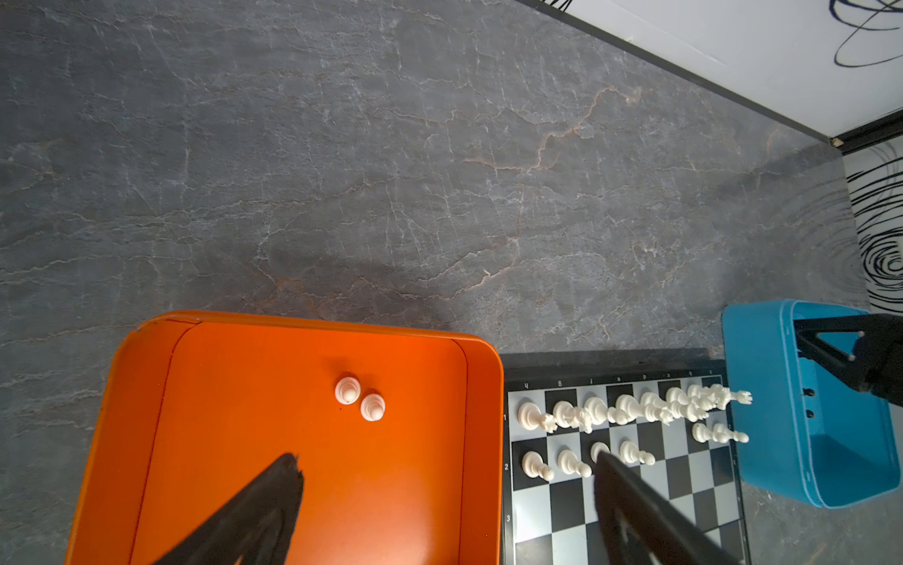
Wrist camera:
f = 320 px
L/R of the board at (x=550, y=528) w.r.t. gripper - right
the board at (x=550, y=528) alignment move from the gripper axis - 3.0 inches right, 6.4 inches down
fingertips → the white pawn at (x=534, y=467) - 6.2 inches
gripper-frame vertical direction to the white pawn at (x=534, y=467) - down
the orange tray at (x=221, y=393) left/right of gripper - left
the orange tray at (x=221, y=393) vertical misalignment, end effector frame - 1.8 inches down
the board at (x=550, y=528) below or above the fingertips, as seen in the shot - below
